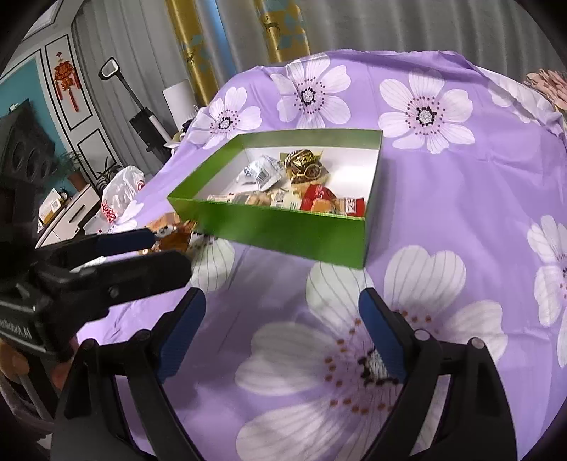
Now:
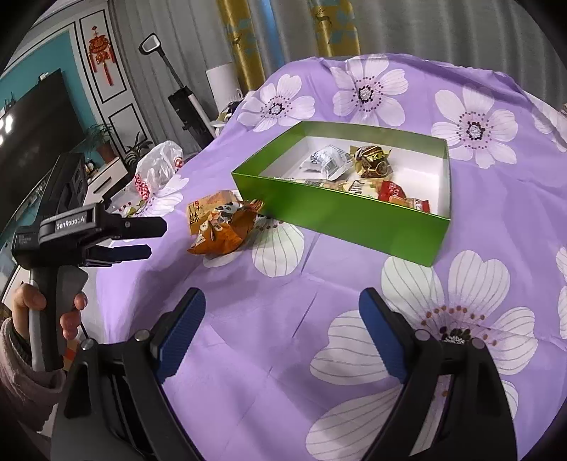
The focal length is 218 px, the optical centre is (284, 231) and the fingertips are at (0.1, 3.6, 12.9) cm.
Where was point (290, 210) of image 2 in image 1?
[223, 226]
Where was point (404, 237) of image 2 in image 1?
[329, 242]
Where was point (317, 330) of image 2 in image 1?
[241, 342]
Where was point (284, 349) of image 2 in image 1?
[211, 362]
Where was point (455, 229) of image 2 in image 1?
[396, 224]
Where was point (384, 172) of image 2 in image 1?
[315, 175]
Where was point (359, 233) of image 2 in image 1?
[286, 243]
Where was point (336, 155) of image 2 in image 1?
[267, 164]
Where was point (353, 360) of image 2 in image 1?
[276, 371]
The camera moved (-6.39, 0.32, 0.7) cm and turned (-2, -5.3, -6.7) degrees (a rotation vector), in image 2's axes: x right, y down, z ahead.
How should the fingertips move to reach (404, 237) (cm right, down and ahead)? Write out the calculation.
Same point in image 1: (329, 242)
Lens distortion: too large to triangulate
Depth by eye ~ 19.1 cm
Right of the camera ~ 11.8 cm
Down from the camera ~ 0.6 cm
Offset = (right, down, depth) - fingertips = (11.8, 0.6, 19.1) - (0.1, 3.6, 12.9) = (11.7, -3.0, 6.2) cm
Would closing now pinch that exact spot? no
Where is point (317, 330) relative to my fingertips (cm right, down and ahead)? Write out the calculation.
Same point in image 1: (241, 342)
Lens distortion: too large to triangulate
Depth by eye ~ 18.0 cm
Right of the camera ~ 3.0 cm
Down from the camera ~ 8.9 cm
Offset = (right, down, depth) - fingertips = (3.0, 8.9, 18.0) - (0.1, 3.6, 12.9) = (2.9, 5.3, 5.1) cm
Would closing now pinch that exact spot? no
